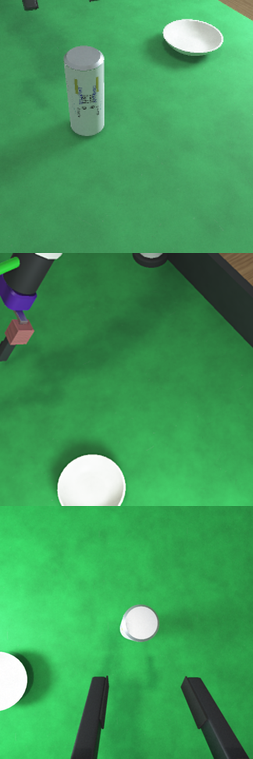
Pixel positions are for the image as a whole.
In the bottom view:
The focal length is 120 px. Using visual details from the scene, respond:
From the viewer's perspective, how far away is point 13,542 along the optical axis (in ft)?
0.936

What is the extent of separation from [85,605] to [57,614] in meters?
0.070

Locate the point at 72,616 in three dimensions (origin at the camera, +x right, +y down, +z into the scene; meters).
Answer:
(-0.130, -0.038, 0.291)

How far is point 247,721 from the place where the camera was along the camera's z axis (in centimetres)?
31.7

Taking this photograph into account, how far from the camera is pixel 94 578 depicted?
297 millimetres

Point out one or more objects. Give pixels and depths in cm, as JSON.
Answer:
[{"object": "can", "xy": [139, 623], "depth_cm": 16.7}, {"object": "bowl", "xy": [11, 680], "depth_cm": 27.3}]

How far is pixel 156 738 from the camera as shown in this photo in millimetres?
298

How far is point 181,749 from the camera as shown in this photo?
0.990 ft

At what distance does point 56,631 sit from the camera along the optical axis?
0.287 metres

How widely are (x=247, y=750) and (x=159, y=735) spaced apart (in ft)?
0.785

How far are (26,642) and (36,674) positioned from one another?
0.256ft

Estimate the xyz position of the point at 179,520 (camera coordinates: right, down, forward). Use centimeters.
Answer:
(13.9, -29.3, 31.8)

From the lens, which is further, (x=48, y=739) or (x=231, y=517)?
(x=231, y=517)

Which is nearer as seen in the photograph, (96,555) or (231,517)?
(96,555)

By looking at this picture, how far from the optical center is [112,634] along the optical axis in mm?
297

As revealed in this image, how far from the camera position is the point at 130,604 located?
302 millimetres

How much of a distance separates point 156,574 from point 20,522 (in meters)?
0.347
